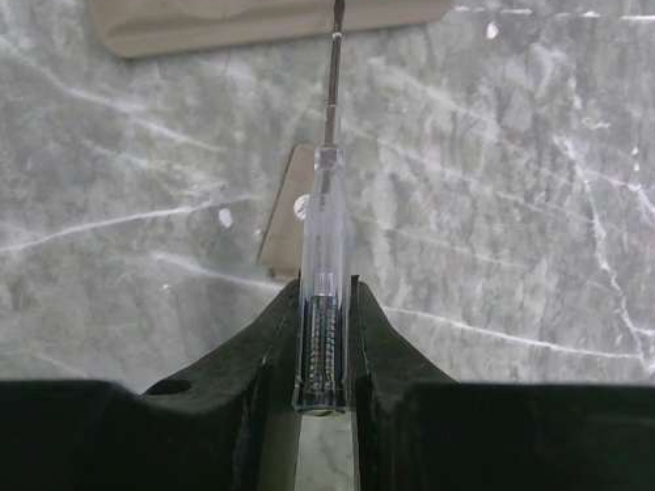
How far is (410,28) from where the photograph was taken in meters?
0.211

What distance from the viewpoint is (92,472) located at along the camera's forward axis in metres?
0.033

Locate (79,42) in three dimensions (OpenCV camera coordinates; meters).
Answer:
(-0.085, -0.069, 0.175)

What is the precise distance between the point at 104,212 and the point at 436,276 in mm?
159

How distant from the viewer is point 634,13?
24.5 centimetres

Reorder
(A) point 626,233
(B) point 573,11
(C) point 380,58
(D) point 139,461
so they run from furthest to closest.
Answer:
(A) point 626,233 → (B) point 573,11 → (C) point 380,58 → (D) point 139,461

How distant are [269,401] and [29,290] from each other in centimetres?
16.4

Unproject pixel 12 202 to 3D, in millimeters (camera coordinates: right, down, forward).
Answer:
(-113, -16, 187)

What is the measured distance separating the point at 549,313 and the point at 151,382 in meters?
0.224

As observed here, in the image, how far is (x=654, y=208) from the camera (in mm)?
302

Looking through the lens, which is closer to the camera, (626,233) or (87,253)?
(87,253)

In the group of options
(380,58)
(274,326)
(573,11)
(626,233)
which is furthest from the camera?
(626,233)

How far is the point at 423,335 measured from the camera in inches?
10.93

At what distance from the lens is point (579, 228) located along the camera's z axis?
11.30 inches

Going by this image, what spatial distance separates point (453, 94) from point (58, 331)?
195 mm

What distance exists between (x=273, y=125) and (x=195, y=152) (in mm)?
32

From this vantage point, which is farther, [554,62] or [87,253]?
[554,62]

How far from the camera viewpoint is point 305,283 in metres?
0.125

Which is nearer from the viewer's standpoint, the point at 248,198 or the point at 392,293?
the point at 248,198

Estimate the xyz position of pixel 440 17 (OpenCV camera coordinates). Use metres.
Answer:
(0.046, -0.093, 0.205)

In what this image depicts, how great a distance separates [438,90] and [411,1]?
0.144ft

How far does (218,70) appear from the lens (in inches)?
7.59

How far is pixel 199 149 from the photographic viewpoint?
0.202m
